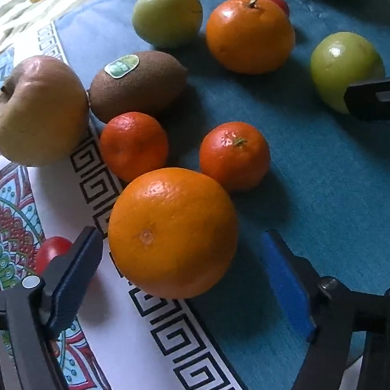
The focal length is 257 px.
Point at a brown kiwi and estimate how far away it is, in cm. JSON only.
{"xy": [137, 85], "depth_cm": 14.0}
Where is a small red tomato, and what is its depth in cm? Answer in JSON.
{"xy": [51, 247], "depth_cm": 12.1}
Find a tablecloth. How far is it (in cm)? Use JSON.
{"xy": [371, 177], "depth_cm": 12.6}
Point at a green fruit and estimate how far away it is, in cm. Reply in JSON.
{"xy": [167, 15], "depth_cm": 16.1}
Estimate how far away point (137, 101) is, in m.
0.142
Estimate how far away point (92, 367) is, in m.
0.105
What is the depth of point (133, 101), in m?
0.142
